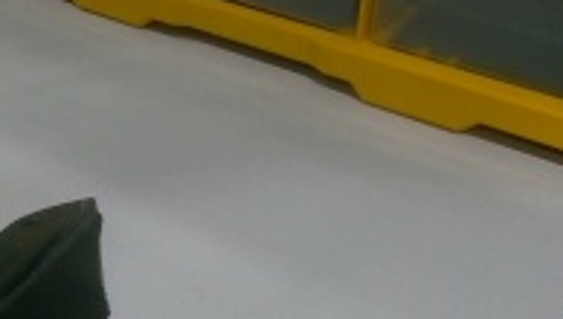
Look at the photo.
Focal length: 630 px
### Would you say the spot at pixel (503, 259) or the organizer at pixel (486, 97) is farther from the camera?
The organizer at pixel (486, 97), I'd say.

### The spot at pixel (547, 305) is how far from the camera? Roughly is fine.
Looks like 0.20 m.

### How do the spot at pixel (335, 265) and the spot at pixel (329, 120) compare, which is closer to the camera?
Closer: the spot at pixel (335, 265)

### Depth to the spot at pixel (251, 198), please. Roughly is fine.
0.24 m or so.

